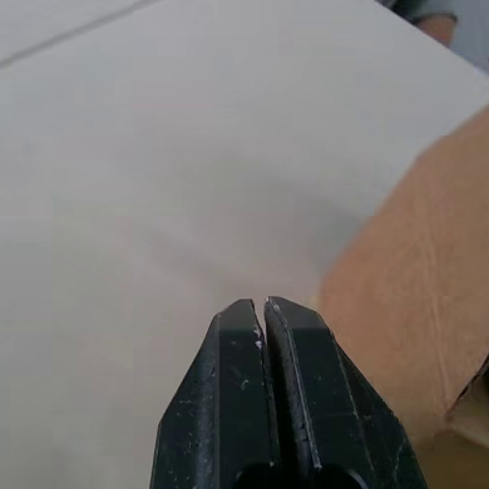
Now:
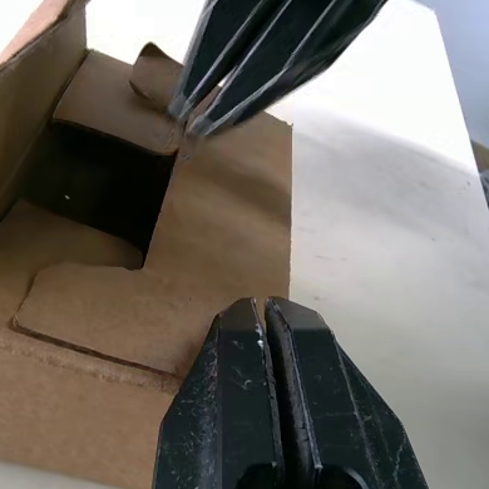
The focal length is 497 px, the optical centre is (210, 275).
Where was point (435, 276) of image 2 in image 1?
out of view
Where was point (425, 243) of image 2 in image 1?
out of view
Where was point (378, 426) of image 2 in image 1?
on the gripper
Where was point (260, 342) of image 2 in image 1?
on the gripper
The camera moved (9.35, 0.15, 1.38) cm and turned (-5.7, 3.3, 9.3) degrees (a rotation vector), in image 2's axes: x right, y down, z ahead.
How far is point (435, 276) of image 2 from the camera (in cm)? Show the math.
Match in image 1: out of view, so can't triangulate
Estimated depth ≈ 22.5 cm
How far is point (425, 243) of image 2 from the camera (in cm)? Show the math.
Match in image 1: out of view, so can't triangulate
Estimated depth ≈ 23.8 cm
